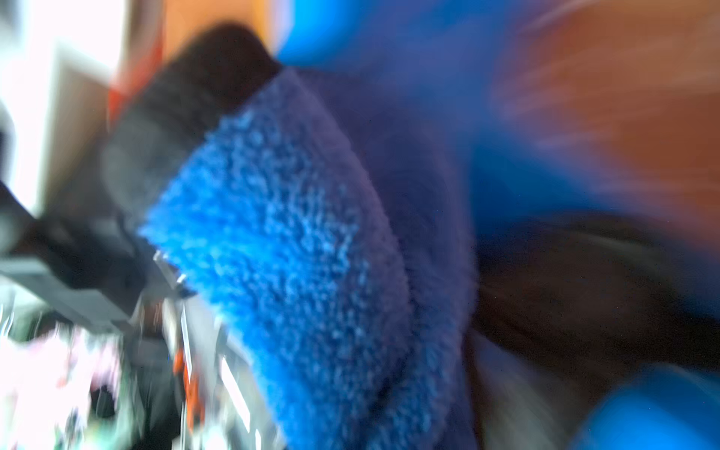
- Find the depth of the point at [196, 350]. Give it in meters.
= 0.511
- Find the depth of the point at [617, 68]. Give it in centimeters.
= 9.8
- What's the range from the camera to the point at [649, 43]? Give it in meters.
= 0.093
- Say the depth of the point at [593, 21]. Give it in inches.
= 4.0
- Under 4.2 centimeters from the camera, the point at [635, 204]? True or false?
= false
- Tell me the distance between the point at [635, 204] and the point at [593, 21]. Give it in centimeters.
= 7.0
